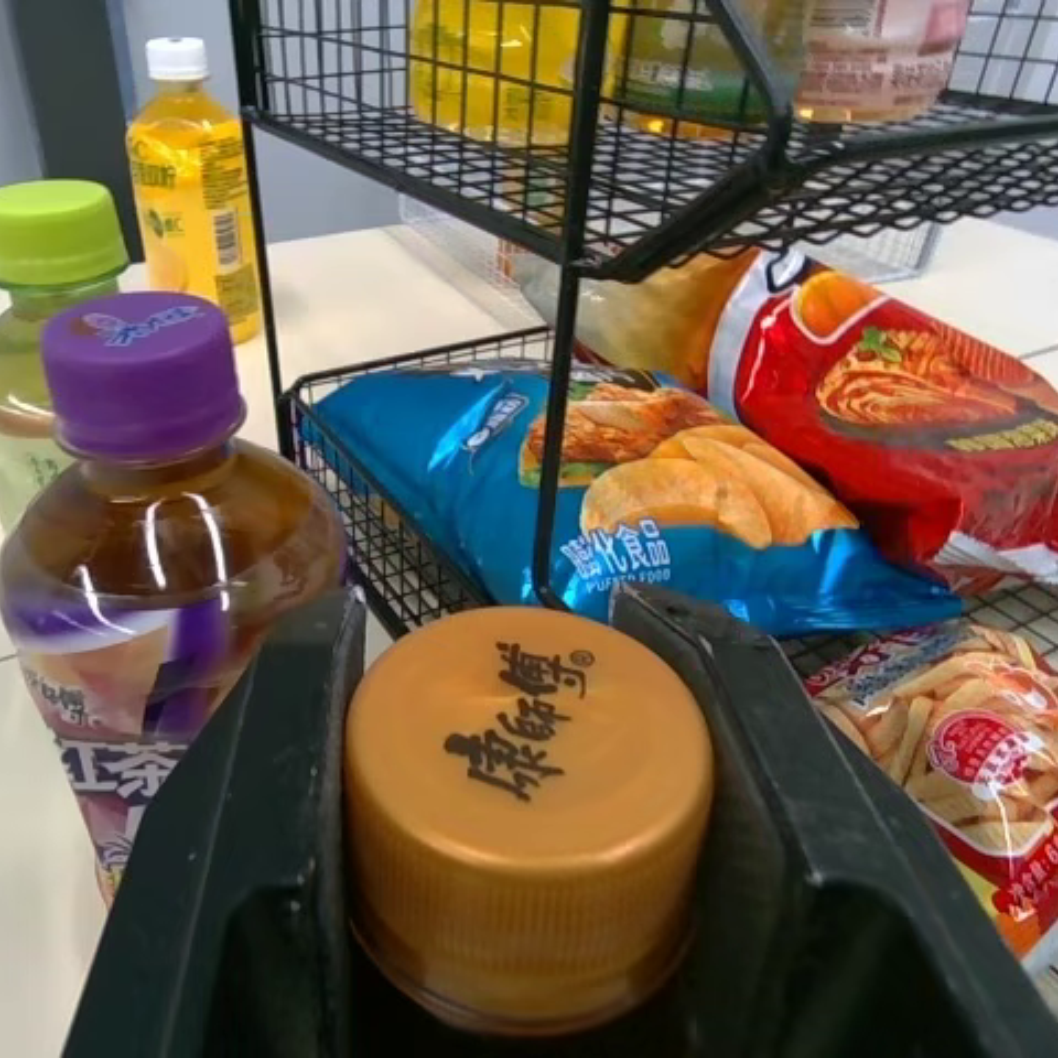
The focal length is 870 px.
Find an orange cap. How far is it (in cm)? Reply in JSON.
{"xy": [530, 754], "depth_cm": 6.7}
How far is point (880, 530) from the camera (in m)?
0.249
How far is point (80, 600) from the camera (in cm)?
14.2
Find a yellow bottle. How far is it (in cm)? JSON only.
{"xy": [181, 142], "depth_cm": 44.4}
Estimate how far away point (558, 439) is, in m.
0.186
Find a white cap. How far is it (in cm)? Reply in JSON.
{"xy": [173, 56], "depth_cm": 43.1}
